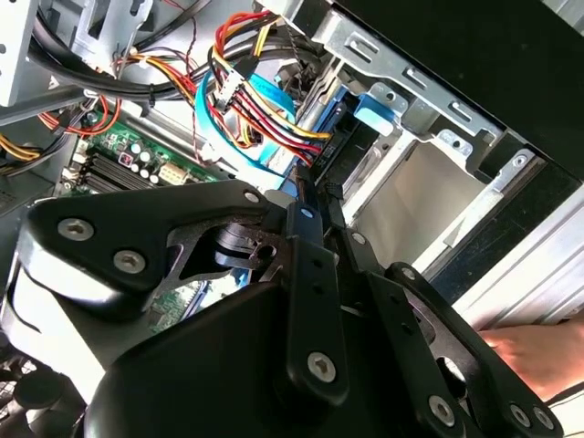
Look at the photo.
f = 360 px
Looking at this photo, what's the depth of point (76, 246) (centimeters)? Number only. 6.9
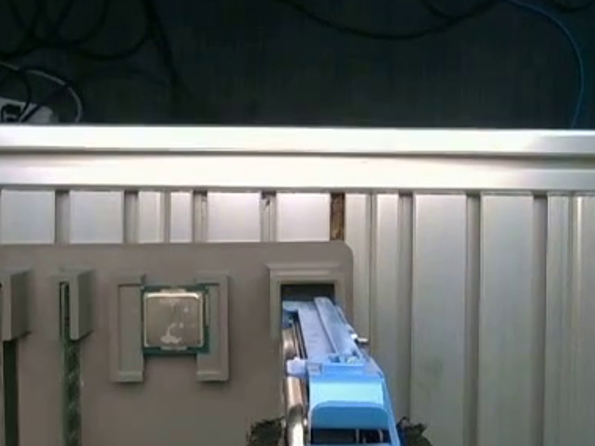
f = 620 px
Looking at this photo, what's the depth of point (415, 87) (centimeters)? Number only. 119.0
